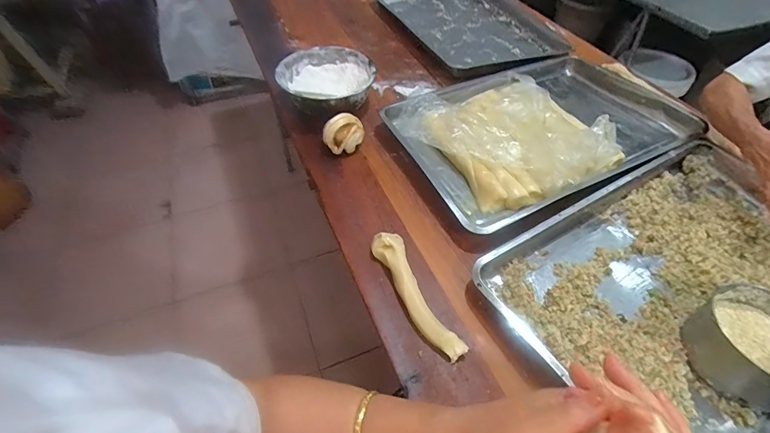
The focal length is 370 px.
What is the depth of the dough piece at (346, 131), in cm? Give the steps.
Opposite edges: (340, 113), (340, 154)
Real size ≈ 8.8 cm
Apparent size = 154 − 113 = 41 px
Depth = focal length × real size ÷ apparent size = 370 × 8.8 ÷ 41 = 79.4 cm
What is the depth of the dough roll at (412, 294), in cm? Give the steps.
Opposite edges: (378, 232), (456, 361)
Real size ≈ 23.0 cm
Apparent size = √((456 − 378)² + (361 − 232)²) = 151 px
Depth = focal length × real size ÷ apparent size = 370 × 23.0 ÷ 151 = 56.4 cm
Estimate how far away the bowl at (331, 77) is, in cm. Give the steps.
Opposite edges: (274, 77), (375, 77)
Real size ≈ 24.3 cm
Apparent size = 375 − 274 = 101 px
Depth = focal length × real size ÷ apparent size = 370 × 24.3 ÷ 101 = 89.0 cm
